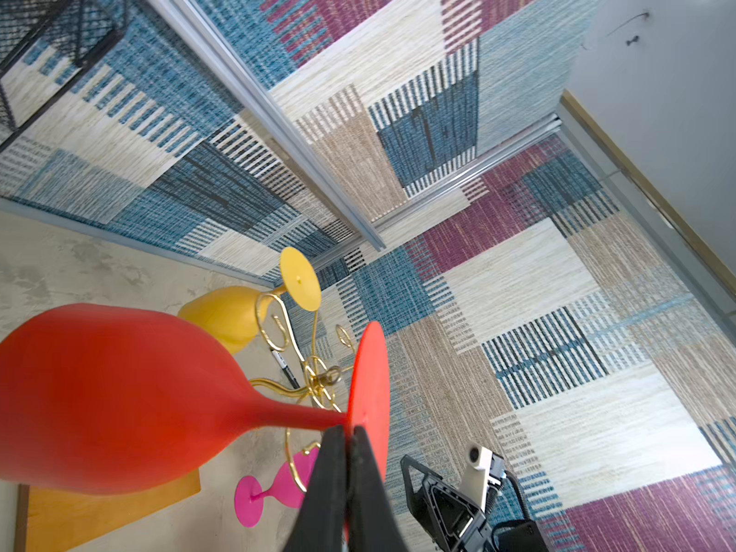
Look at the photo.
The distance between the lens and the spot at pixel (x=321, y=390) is 13.0 in.
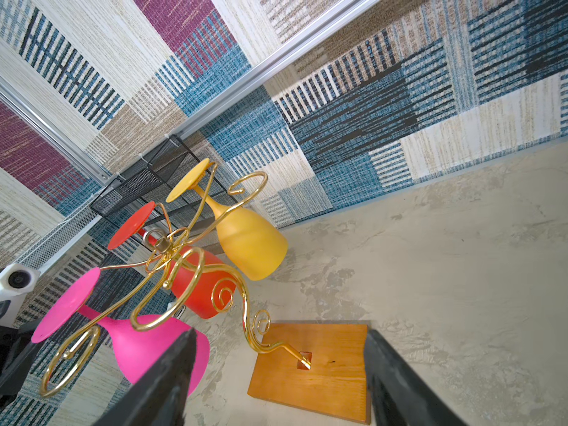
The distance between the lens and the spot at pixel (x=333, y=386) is 14.3 in.
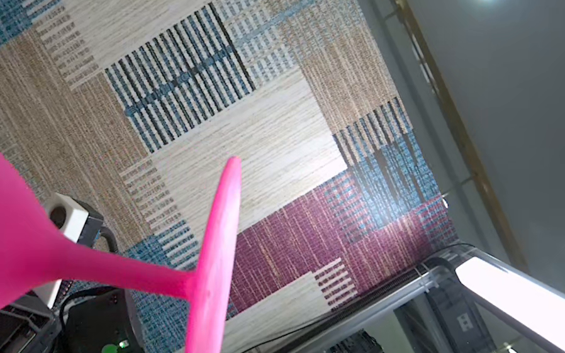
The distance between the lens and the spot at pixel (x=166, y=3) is 26.5 in.
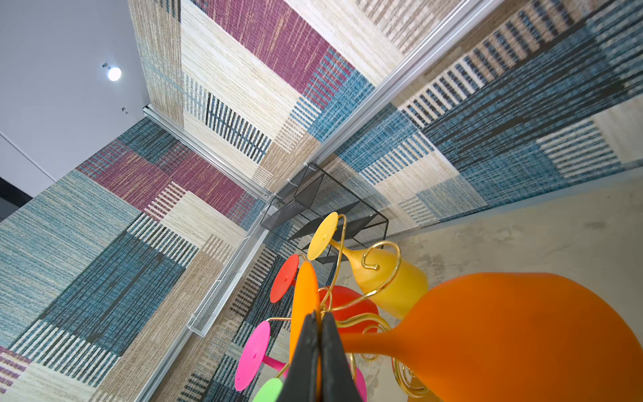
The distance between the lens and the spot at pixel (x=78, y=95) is 73.2 in.
